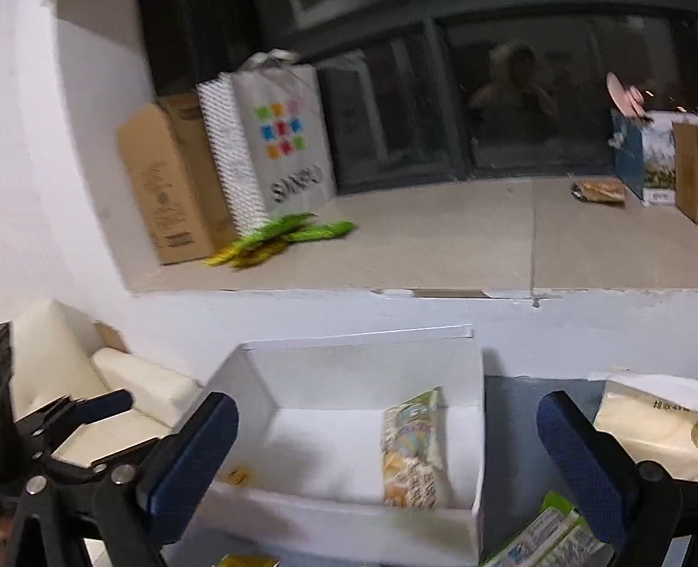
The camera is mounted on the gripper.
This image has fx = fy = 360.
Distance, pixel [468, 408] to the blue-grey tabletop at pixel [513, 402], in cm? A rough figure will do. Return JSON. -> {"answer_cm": 6}
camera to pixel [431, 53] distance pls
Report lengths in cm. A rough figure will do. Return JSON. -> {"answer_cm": 73}
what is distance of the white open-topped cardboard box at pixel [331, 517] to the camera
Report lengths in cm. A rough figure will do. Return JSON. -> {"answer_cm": 21}
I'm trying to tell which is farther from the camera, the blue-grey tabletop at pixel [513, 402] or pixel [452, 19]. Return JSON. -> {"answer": "pixel [452, 19]"}
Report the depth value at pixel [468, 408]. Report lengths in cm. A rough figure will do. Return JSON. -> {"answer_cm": 39}
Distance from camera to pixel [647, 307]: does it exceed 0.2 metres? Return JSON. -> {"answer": true}
